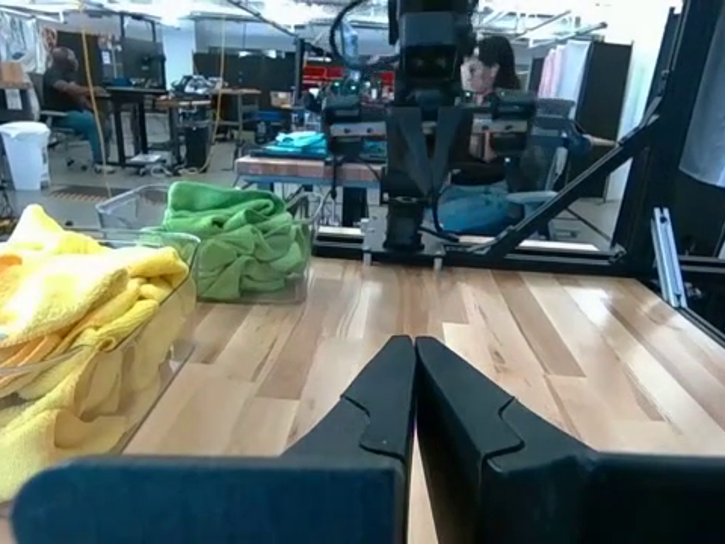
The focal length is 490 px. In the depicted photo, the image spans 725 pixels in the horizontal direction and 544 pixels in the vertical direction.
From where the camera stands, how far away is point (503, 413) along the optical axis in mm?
69

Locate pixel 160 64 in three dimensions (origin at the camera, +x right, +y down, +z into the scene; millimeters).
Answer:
(-2030, -2091, 4959)

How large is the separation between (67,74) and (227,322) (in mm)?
5501

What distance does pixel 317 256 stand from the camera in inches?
30.78

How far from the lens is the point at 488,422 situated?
0.066 m

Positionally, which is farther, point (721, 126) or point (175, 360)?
point (721, 126)

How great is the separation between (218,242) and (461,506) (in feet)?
1.771

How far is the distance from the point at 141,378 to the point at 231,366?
0.092 meters

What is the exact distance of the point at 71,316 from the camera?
28.5 centimetres

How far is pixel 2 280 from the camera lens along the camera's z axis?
0.979 feet

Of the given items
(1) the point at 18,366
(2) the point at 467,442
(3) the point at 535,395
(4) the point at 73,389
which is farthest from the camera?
(3) the point at 535,395

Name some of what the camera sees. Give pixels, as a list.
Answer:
- seated person [493, 68]

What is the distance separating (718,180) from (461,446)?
3.539 m

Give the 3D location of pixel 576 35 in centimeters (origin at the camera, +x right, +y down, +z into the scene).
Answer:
(183.2, -202.6, 414.1)

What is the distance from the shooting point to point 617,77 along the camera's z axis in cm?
414.7

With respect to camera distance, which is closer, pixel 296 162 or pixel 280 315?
pixel 280 315

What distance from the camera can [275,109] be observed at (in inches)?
198.86

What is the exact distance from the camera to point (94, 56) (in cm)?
485.7
